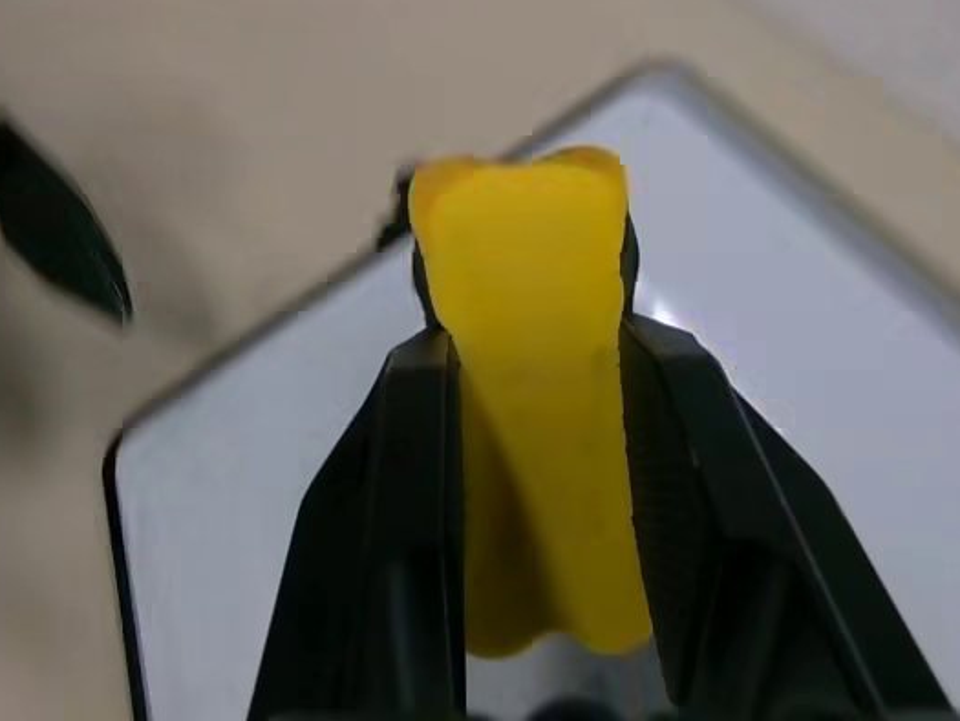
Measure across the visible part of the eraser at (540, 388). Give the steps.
True size ≈ 6.2 cm
Endpoints: (514, 163), (569, 636)
Apparent size = sqrt((569 - 514)^2 + (636 - 163)^2) = 476 px
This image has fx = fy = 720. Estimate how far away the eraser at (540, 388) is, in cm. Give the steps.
Distance from the camera = focal length * true size / apparent size = 720 * 6.2 / 476 = 9.4 cm
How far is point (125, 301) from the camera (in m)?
0.183
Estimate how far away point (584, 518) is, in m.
0.092
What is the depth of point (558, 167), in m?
0.096
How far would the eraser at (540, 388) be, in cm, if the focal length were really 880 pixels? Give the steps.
Distance from the camera = focal length * true size / apparent size = 880 * 6.2 / 476 = 11.5 cm
